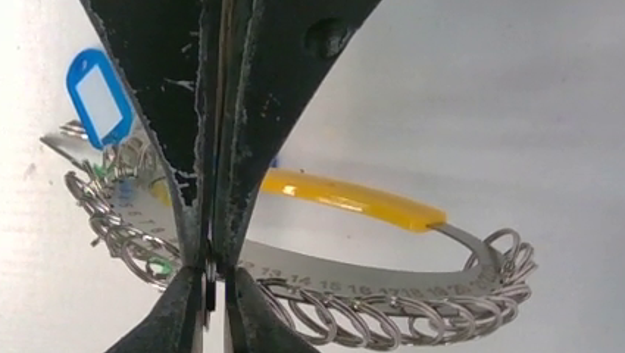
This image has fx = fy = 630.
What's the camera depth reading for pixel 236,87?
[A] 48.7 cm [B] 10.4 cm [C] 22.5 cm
[B] 10.4 cm
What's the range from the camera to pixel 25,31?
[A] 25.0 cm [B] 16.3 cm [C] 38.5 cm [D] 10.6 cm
[A] 25.0 cm
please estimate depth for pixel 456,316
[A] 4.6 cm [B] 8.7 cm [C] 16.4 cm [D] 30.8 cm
[C] 16.4 cm
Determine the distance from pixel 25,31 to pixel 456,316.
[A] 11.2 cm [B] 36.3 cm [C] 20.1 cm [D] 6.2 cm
[C] 20.1 cm
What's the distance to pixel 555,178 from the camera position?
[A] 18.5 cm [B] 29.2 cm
[B] 29.2 cm
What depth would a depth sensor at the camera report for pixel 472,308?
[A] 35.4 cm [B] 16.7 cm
[B] 16.7 cm
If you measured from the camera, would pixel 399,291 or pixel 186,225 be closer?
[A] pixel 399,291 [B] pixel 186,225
[B] pixel 186,225
